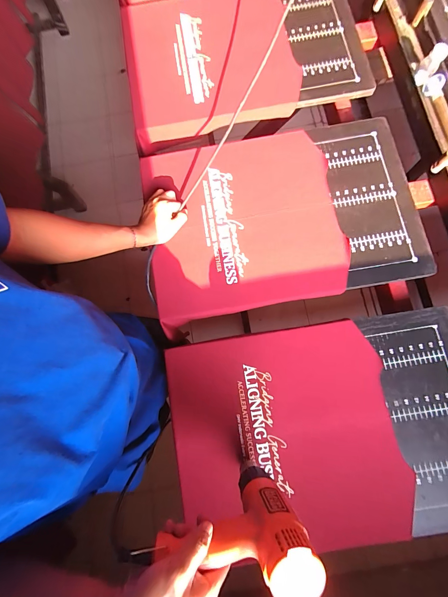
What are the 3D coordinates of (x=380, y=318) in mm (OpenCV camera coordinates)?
(323, 45, 584)

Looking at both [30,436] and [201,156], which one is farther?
[201,156]

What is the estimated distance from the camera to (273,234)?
2.061ft

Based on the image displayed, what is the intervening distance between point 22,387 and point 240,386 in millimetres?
390

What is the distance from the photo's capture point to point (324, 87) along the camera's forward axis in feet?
2.411

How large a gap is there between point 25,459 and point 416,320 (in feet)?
2.250

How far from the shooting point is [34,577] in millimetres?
280

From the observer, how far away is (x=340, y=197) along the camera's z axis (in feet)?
2.135

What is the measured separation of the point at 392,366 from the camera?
566 mm

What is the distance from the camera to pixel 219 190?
653 mm

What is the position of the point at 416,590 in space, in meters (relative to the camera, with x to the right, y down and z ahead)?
(0.817, 1.255, 1.153)

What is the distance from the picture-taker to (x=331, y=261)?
61.2 centimetres

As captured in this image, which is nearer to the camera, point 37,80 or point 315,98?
point 315,98

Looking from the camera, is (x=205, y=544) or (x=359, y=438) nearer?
(x=205, y=544)

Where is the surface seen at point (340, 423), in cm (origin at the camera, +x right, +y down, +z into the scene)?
(22.4, 24.6, 53.2)

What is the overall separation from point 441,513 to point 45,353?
709 millimetres

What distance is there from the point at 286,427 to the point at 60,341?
438 mm

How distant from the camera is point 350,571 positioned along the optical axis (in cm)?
125.8

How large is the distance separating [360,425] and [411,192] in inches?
21.60

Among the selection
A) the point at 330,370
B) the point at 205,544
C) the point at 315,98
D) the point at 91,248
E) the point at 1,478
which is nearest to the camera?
the point at 1,478

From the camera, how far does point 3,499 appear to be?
0.201m

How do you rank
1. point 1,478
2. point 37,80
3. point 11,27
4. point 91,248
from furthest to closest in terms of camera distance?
point 37,80, point 11,27, point 91,248, point 1,478

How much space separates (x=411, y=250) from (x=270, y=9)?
800 millimetres
